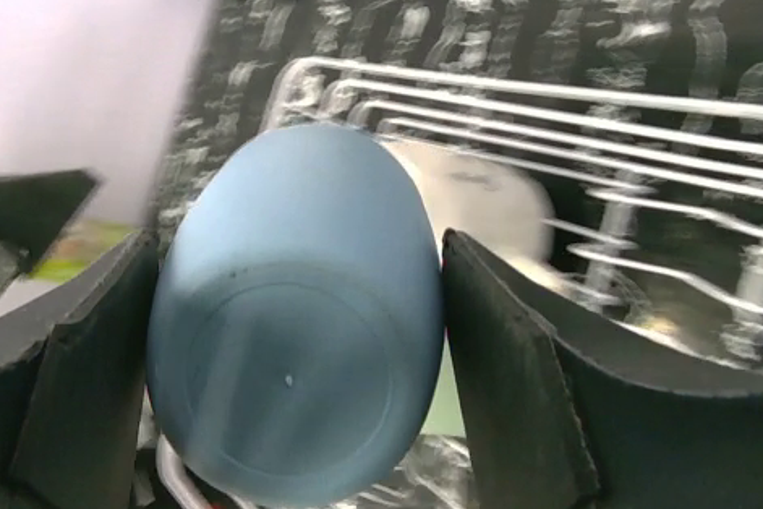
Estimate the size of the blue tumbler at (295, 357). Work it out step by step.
Real size ≈ 7.9 cm
Edge pixels: (295, 127), (295, 506)
Size in the image = 506 − 127 = 379 px
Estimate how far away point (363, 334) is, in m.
0.107
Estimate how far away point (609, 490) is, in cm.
6.3
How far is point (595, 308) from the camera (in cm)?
36.5
